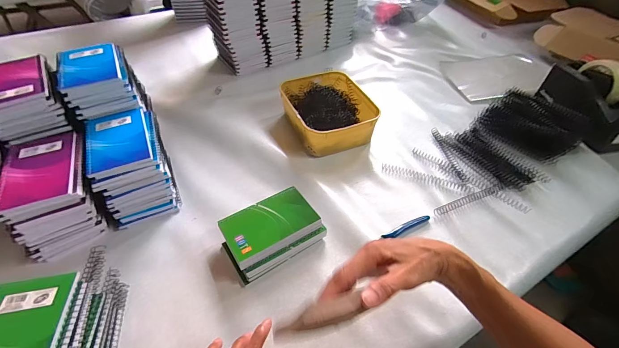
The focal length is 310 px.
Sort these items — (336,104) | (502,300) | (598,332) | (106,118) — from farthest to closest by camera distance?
1. (598,332)
2. (336,104)
3. (106,118)
4. (502,300)

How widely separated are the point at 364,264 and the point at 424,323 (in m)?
0.16

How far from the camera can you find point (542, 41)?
34.70 inches

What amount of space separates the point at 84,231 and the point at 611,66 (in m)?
0.98

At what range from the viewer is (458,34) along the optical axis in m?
1.05

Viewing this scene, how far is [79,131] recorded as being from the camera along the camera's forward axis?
47.9 cm

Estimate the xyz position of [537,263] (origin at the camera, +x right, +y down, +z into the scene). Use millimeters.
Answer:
(336, 132, 455)

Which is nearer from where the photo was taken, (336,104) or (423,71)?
(336,104)

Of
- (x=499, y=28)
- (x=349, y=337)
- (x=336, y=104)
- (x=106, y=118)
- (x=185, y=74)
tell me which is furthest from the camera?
(x=499, y=28)

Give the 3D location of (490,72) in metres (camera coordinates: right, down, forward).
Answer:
(0.502, -0.280, 0.853)

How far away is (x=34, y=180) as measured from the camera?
413 millimetres

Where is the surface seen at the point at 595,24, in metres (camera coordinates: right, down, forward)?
(0.785, -0.409, 0.844)

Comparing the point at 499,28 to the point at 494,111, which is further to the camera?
the point at 499,28

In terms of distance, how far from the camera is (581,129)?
0.59 m

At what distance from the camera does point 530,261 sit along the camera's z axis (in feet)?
1.50

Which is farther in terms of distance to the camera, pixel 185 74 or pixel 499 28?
pixel 499 28

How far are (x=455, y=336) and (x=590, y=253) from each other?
4.208ft

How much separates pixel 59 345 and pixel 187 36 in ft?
3.12

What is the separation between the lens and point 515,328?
0.954 feet

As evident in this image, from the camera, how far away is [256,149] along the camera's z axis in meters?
0.61

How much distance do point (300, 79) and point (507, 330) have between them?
0.56m

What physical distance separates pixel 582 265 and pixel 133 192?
1634 millimetres

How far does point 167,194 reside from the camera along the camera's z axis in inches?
19.16
